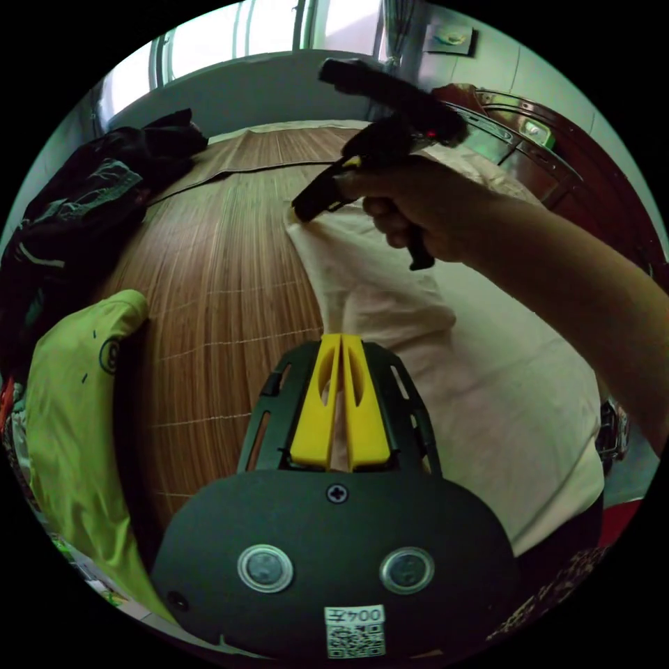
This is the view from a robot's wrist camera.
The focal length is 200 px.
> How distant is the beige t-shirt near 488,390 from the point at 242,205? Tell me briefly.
From the point at 242,205 to the beige t-shirt near 488,390 it is 81.5 centimetres.
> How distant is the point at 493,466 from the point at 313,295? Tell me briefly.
From the point at 313,295 to the point at 493,466 it is 49.4 centimetres.
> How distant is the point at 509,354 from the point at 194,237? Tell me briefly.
From the point at 194,237 to the point at 509,354 it is 88.1 centimetres.
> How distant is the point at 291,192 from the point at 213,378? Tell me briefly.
From the point at 213,378 to the point at 291,192 it is 61.0 centimetres.
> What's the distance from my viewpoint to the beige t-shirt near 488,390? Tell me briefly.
The beige t-shirt near 488,390 sits 31.8 centimetres from the camera.
